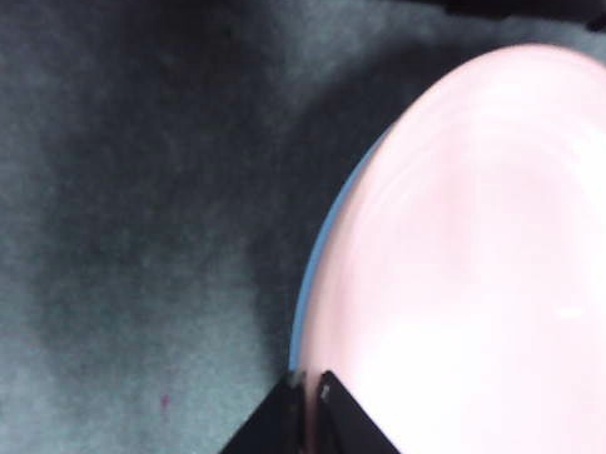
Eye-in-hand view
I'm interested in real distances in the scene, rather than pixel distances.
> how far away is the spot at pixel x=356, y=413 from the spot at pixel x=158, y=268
3.3 inches.
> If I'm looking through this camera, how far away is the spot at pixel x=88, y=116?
6.2 inches.
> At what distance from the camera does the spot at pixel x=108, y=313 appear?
6.2 inches.
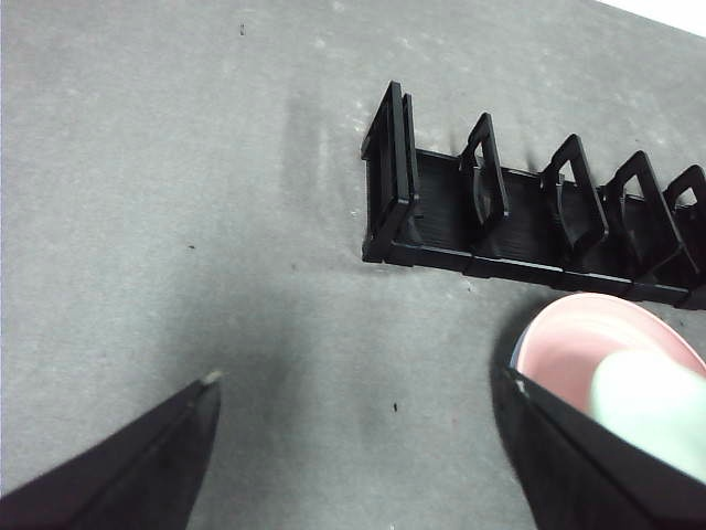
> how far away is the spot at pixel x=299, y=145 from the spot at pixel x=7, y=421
11.2 inches.
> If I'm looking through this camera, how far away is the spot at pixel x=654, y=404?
15.3 inches.
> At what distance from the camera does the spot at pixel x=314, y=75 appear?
19.1 inches.
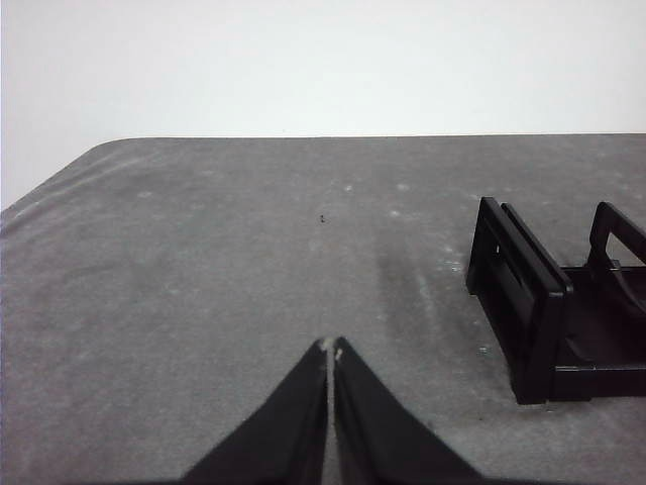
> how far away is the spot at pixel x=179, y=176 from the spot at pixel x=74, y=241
6.9 inches.
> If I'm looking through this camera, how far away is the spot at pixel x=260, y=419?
3.3 inches.
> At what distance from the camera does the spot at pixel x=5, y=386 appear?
11.2 inches.
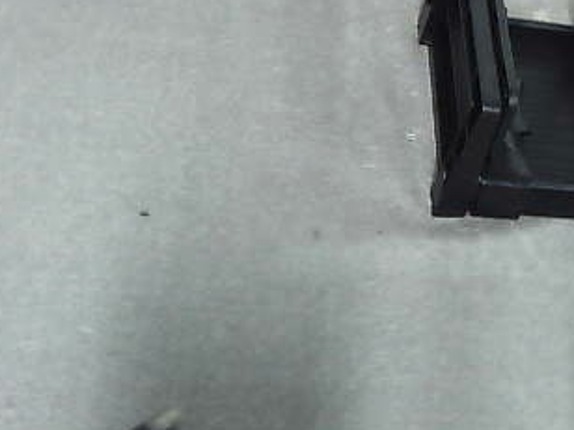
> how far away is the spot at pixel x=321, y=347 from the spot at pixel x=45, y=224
4.8 inches.
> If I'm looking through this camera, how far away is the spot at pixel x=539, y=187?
14.8 inches.
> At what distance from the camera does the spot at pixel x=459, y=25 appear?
15.1 inches.
